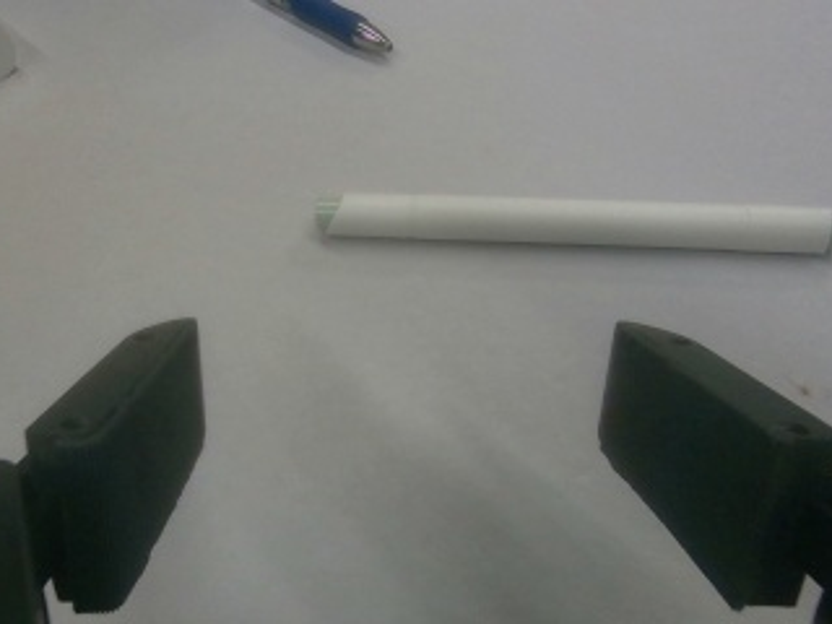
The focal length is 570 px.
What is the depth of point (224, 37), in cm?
23.7
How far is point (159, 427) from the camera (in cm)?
7.9
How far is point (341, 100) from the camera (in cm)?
20.8
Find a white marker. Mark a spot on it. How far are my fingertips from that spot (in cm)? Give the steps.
Where the fingertips would meet: at (397, 344), depth ≈ 11.2 cm
White marker: at (586, 227), depth ≈ 15.6 cm
Ahead = object depth - fingertip depth = 15.6 - 11.2 = 4.4 cm
Right of the fingertips ≈ 5.6 cm
Down from the fingertips ≈ -3.0 cm
Distance = √(ahead² + right² + down²) = √(4.4² + 5.6² + (-3.0)²) = 7.7 cm
